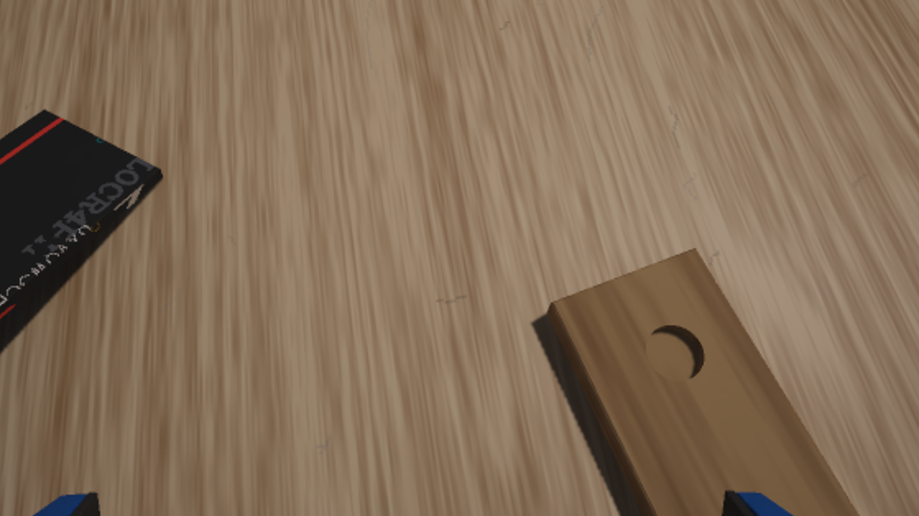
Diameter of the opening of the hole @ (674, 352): 1.3 cm
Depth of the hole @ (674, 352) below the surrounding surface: 0.3 cm
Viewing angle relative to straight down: 22 deg
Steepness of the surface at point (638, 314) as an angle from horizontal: 0 deg
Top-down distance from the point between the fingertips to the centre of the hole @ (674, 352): 6.6 cm
